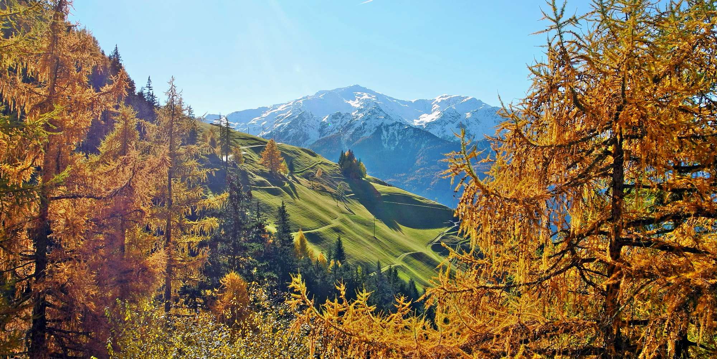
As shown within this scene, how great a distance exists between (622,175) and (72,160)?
16501mm

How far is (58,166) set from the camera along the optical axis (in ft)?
42.8

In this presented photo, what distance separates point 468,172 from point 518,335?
280 centimetres

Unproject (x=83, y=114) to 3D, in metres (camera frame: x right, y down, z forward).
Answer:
(-10.38, -2.44, 13.78)

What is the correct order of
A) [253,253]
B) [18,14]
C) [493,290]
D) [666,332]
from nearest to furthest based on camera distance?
1. [666,332]
2. [493,290]
3. [18,14]
4. [253,253]

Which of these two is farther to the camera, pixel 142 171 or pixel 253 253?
pixel 253 253

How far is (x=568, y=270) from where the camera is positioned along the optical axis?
5.96 m

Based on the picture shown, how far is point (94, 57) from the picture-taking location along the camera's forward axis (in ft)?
47.6

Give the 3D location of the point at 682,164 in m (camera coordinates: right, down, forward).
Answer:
(5.17, -0.24, 5.83)

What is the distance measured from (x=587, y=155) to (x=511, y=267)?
2.18 m

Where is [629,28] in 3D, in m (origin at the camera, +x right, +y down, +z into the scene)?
(3.46, -1.92, 4.66)

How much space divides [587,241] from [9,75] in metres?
16.0

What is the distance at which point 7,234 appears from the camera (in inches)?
420

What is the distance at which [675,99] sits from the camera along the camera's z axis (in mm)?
4457

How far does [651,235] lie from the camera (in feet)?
17.1

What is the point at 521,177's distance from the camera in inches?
228

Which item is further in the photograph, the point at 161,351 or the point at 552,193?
the point at 161,351

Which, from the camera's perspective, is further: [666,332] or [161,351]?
[161,351]

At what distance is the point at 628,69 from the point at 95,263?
1830 centimetres

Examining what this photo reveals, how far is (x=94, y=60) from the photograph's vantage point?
47.7ft

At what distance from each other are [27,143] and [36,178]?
351 cm

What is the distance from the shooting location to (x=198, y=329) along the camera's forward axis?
41.6ft

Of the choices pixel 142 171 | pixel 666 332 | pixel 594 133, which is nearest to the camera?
pixel 666 332
